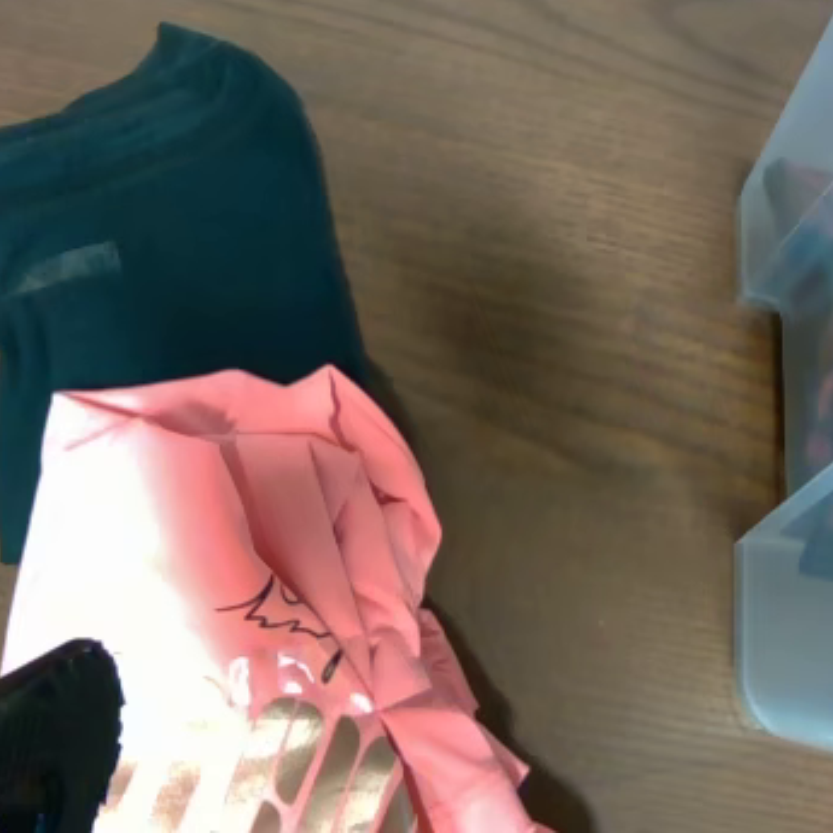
Prompt: how far ahead along the gripper direction is the dark teal garment seen at (129,228)
Response: 8.1 inches.

Prompt: What's the approach-axis offset to the unpacked pink garment seen at (232,544) from the fingertips?
Response: 3.9 inches.

Prompt: am i left of the dark teal garment seen at (129,228)
Response: No.

Prompt: The unpacked pink garment seen at (232,544), relative to the gripper: left side or right side?
Response: Left.

